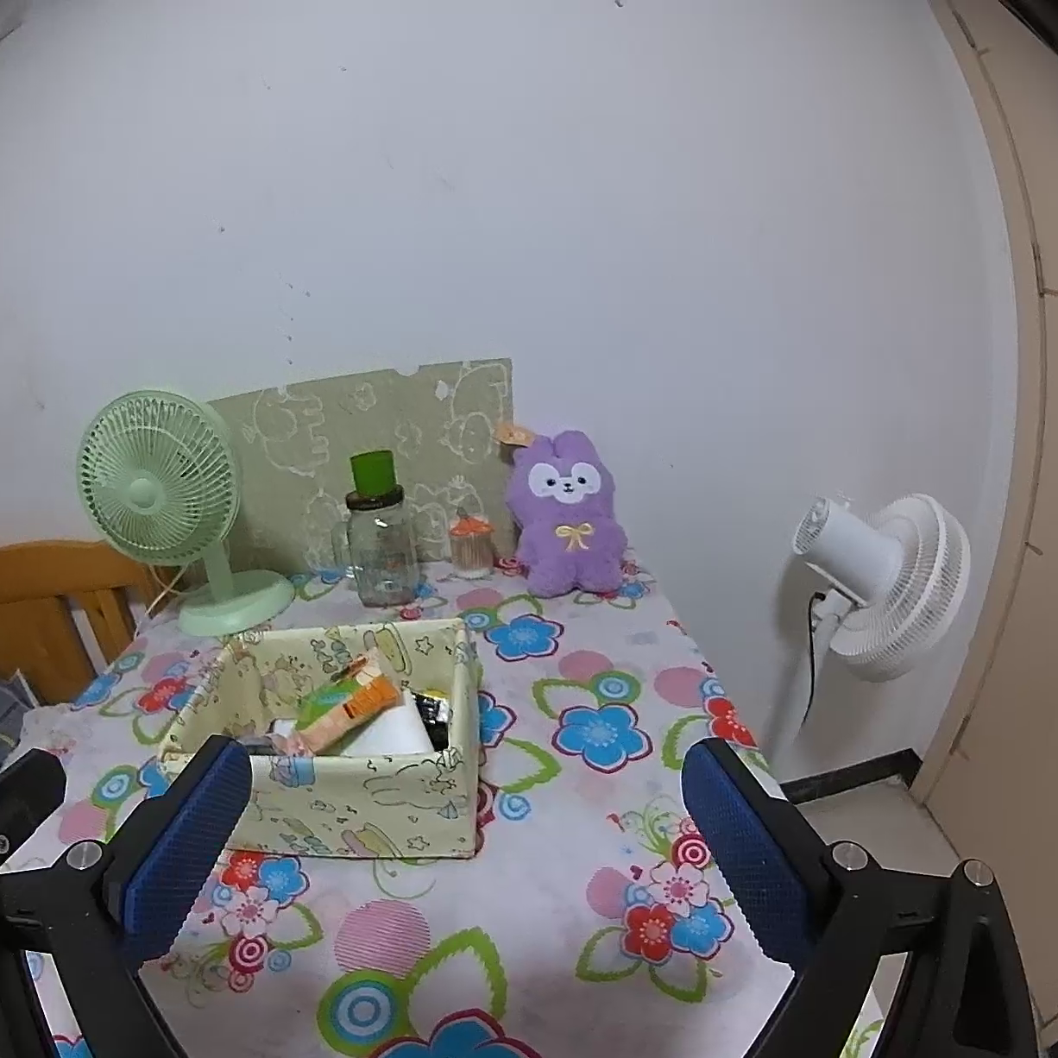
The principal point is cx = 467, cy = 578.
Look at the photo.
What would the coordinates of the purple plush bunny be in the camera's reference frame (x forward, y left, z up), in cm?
(62.1, -12.7, 5.7)
